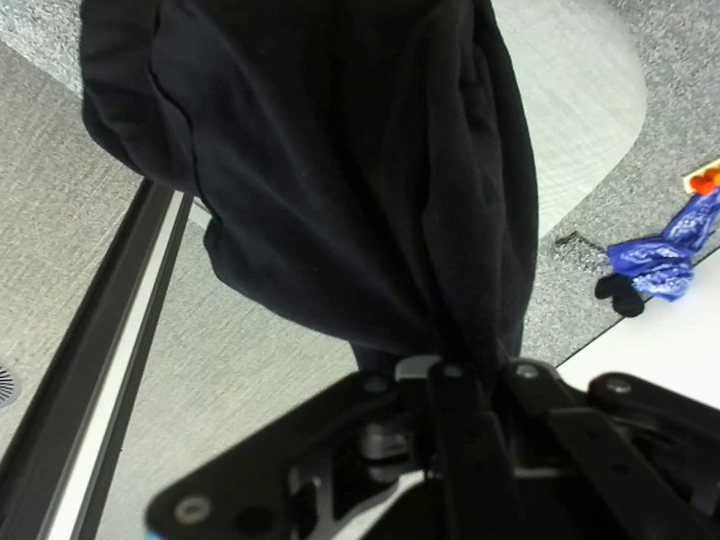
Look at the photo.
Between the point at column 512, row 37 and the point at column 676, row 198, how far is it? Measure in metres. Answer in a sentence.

The distance is about 1.00 meters.

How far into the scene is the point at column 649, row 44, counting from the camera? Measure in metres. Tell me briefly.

About 1.27 meters from the camera.

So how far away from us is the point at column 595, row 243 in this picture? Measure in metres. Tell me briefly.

Roughly 1.57 meters.

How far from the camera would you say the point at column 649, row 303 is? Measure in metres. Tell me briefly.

1.71 meters.

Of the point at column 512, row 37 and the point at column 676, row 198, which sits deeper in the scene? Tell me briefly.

Probably the point at column 676, row 198.

